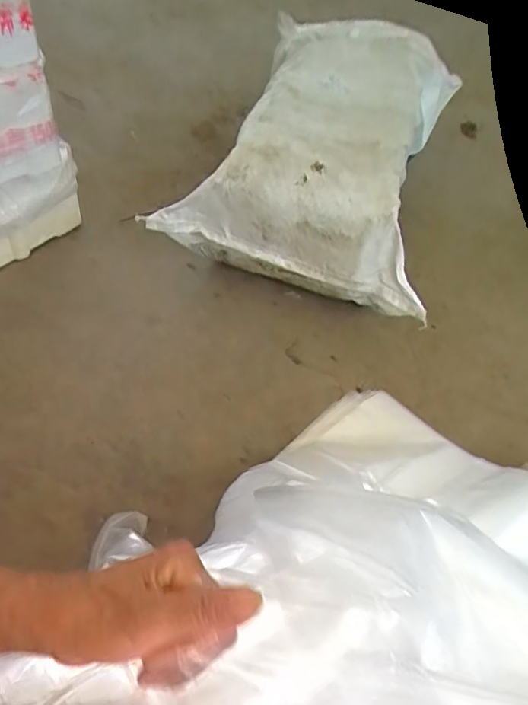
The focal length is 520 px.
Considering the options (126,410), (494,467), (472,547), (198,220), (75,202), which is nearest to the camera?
(472,547)

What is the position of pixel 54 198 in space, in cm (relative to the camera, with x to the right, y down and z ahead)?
(-40.3, -29.6, 100.5)

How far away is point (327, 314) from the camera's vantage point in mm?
1021

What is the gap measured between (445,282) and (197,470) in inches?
26.71

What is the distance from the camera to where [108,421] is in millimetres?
844

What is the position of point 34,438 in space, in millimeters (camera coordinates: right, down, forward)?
(-362, 135, 824)

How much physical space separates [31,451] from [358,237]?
0.628 metres

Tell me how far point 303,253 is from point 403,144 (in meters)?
0.291

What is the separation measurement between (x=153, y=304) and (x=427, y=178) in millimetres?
744

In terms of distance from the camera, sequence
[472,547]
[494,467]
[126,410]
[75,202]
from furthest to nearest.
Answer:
[75,202] > [126,410] > [494,467] > [472,547]

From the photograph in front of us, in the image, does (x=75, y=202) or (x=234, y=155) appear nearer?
(x=234, y=155)

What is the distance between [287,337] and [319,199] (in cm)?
25.2

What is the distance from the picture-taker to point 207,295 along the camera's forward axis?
3.360 ft

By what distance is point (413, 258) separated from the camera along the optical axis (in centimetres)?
117.7

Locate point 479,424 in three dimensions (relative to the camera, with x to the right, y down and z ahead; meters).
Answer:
(0.365, 0.122, 0.885)

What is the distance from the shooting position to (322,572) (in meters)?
0.369

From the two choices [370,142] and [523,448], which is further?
[370,142]

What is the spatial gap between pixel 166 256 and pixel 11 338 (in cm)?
32.2

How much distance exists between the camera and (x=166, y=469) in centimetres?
76.8

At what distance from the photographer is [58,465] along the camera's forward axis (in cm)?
76.5

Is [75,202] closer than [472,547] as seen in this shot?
No

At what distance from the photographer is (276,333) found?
3.202 feet

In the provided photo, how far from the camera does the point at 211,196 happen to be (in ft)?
3.004
